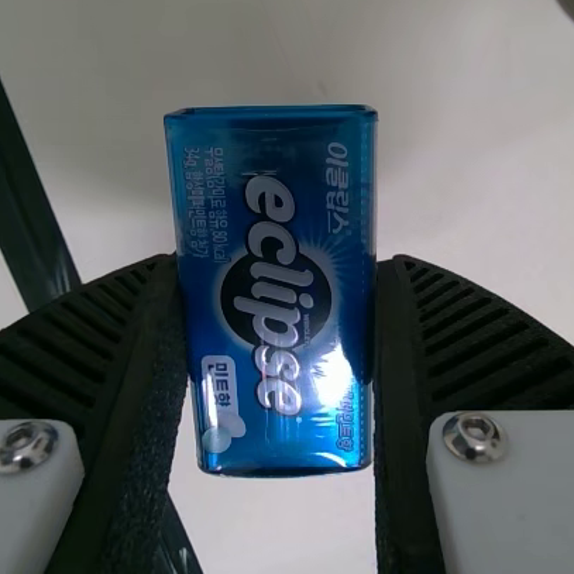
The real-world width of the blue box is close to 3.6 centimeters.
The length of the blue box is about 7.2 centimeters.
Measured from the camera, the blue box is 9.9 centimeters away.
